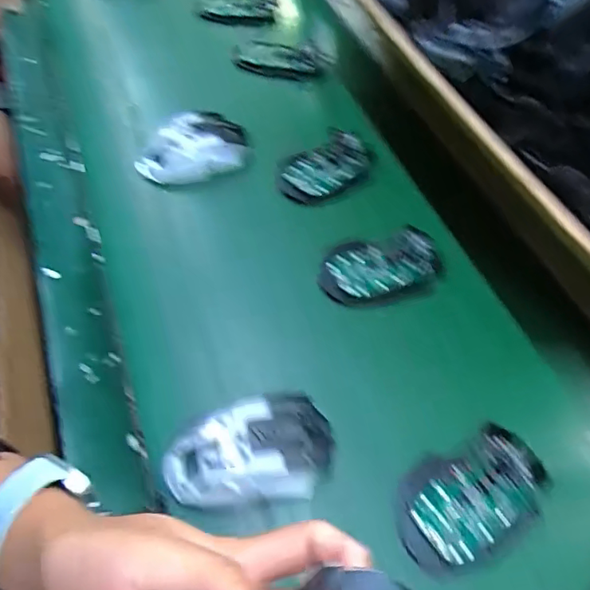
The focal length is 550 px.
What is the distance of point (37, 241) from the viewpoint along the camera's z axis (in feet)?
1.603

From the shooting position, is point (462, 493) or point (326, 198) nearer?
point (462, 493)

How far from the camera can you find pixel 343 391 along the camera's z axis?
61.4cm

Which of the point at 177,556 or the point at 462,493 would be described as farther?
the point at 462,493

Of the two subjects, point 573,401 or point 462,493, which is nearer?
point 462,493

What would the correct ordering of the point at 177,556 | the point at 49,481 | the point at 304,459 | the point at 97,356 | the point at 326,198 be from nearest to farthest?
the point at 177,556 → the point at 49,481 → the point at 304,459 → the point at 97,356 → the point at 326,198

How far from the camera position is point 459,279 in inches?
21.74

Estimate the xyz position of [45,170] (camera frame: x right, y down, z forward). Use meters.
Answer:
(-0.251, -0.126, 0.550)

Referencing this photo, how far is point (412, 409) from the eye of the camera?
0.606 metres

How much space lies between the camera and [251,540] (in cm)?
24.1

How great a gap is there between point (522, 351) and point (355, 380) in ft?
0.587

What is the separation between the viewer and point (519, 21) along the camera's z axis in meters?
0.544

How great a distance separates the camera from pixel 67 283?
469mm

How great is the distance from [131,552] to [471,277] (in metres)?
0.431

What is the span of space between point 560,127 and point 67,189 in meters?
0.474

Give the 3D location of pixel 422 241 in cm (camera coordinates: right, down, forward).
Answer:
(11.7, -5.0, 50.4)

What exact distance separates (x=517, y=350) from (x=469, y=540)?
0.265 m

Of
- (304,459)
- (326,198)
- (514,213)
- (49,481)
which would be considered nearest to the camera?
(49,481)

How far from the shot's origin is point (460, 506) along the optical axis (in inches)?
14.74

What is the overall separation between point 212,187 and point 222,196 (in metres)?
0.013

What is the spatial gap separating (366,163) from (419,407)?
0.899 feet

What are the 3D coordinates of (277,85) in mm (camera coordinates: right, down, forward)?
(-23, -276, 719)

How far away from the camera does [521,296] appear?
1.817 feet
